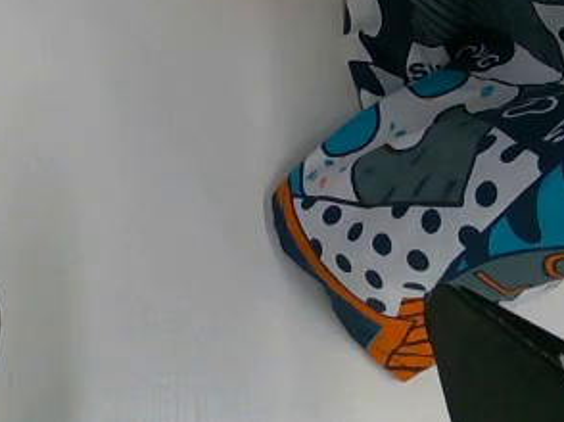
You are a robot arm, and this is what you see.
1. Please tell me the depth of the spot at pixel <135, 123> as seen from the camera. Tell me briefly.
Somewhere near 39.1 cm.
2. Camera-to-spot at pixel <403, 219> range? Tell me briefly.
32.4 cm, roughly.
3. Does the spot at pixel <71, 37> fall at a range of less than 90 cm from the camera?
Yep
